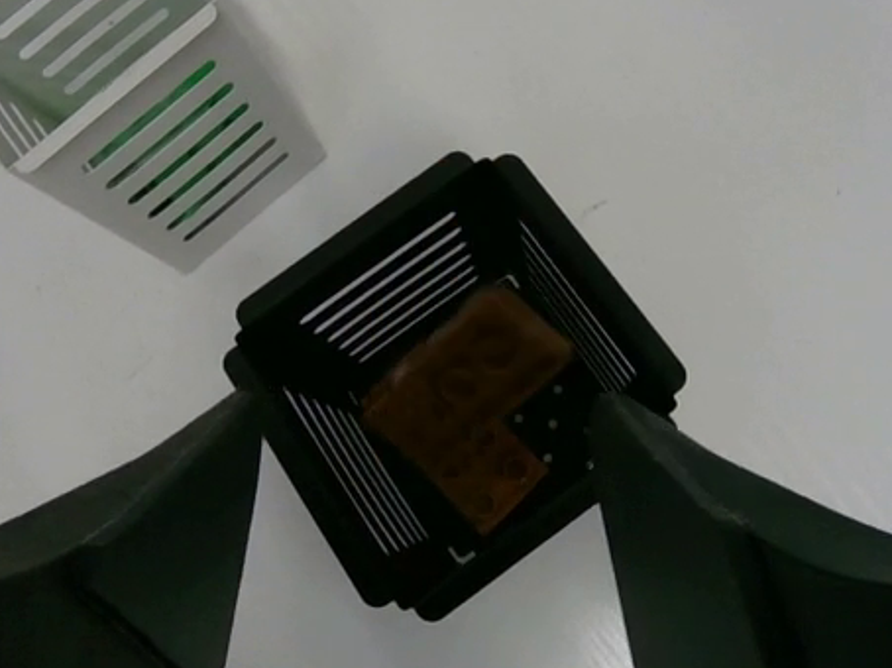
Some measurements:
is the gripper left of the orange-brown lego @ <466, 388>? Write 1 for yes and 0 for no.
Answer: 1
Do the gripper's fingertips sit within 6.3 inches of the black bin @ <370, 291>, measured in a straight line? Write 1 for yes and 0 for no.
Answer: 1
